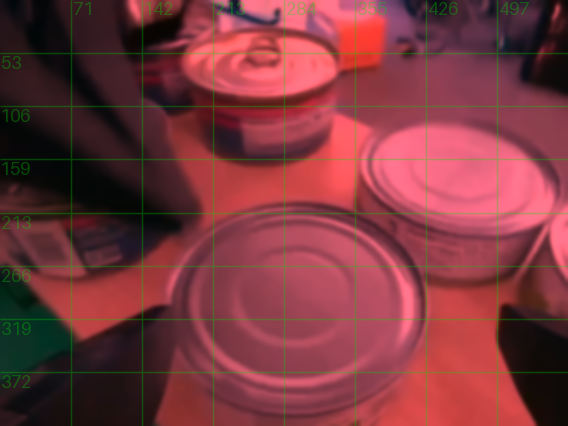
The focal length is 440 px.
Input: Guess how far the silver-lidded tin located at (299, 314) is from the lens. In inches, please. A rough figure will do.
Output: around 5 in
